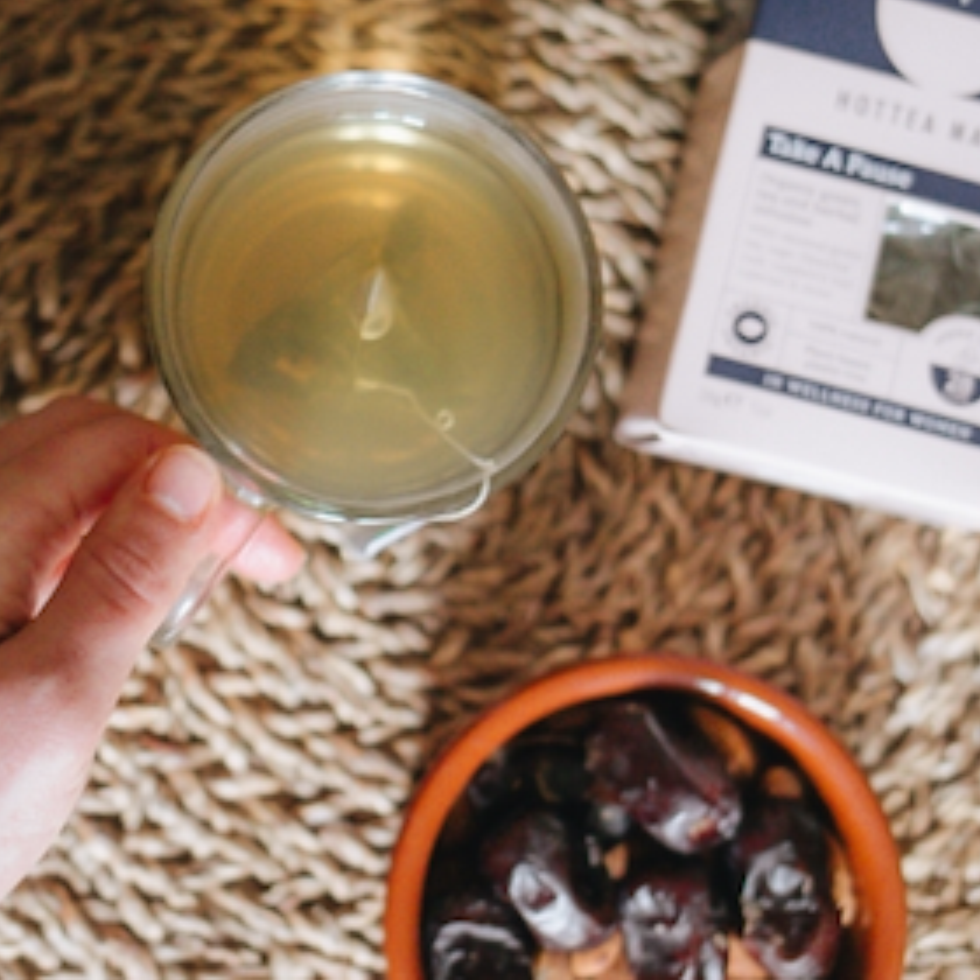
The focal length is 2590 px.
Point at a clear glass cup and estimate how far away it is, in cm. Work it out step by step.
Location: (372, 302)
Endpoints: (169, 638), (442, 85)
Size in pixels = sqrt((442 - 169)^2 + (638 - 85)^2) = 617 px
Real size ≈ 11.8 cm
Distance = focal length * real size / size in pixels = 2590 * 11.8 / 617 = 49.5 cm
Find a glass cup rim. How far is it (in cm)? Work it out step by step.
Location: (306, 103)
Endpoints: (299, 512), (435, 78)
Size in pixels = sqrt((435 - 299)^2 + (512 - 78)^2) = 455 px
Real size ≈ 8.4 cm
Distance = focal length * real size / size in pixels = 2590 * 8.4 / 455 = 47.8 cm
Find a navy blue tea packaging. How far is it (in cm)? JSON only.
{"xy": [915, 138], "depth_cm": 49.8}
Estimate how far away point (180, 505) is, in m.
0.45
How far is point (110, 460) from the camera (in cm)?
46.6
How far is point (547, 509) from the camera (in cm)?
52.9
